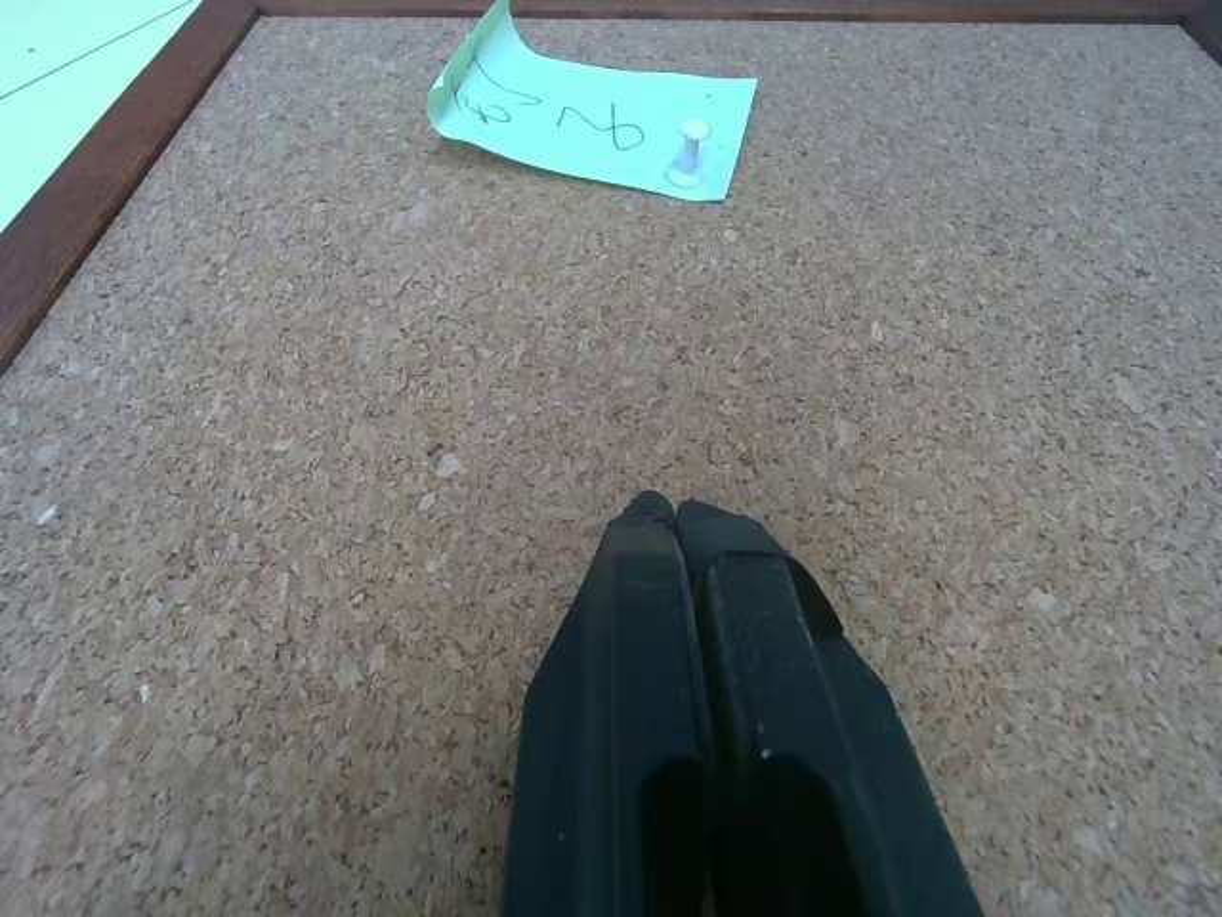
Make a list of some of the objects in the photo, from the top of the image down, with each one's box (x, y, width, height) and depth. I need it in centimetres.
- green paper note: [428, 0, 328, 201], 18.1 cm
- cork board: [0, 19, 1222, 896], 11.5 cm
- white push pin: [666, 118, 44, 71], 16.2 cm

